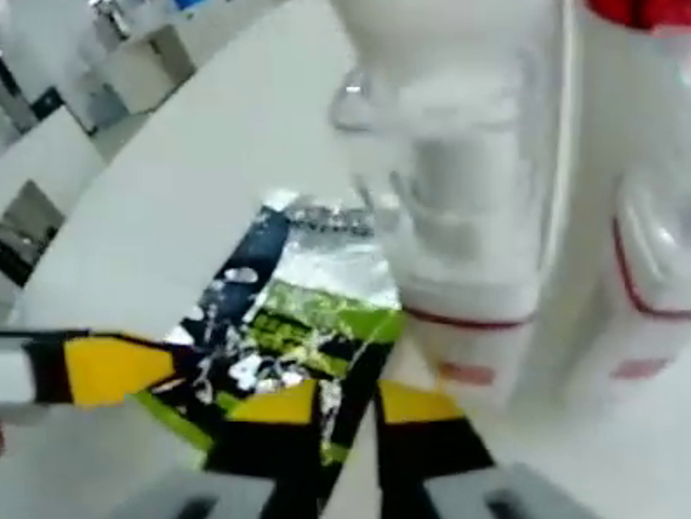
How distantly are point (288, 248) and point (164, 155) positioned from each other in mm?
248

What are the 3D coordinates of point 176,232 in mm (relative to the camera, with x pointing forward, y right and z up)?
(252, -126, 18)

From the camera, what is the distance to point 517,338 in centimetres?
6.2

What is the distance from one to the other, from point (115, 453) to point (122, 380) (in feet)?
0.238

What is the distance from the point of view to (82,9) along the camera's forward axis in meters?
2.614

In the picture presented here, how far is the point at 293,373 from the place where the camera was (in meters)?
0.154

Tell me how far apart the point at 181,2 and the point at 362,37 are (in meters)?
2.985

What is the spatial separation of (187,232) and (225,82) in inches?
11.64

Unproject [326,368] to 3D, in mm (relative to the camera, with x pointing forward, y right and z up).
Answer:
(151, -8, -47)

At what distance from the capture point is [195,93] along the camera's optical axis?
1.499 ft

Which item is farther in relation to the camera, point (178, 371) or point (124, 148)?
point (124, 148)

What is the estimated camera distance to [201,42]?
2.216m

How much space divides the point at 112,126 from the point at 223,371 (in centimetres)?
428.1

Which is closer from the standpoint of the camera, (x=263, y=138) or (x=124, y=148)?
(x=263, y=138)

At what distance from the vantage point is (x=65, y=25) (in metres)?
2.518

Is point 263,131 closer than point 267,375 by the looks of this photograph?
No

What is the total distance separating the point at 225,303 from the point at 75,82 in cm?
445.4

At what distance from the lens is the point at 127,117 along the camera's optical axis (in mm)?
3224

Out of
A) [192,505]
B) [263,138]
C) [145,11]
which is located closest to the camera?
[192,505]

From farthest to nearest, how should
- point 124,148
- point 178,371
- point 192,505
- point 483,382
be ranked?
1. point 124,148
2. point 178,371
3. point 483,382
4. point 192,505

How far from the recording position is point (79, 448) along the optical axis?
6.28 inches

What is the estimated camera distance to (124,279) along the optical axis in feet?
0.790

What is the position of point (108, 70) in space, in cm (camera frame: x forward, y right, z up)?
(259.1, -228.8, 173.4)
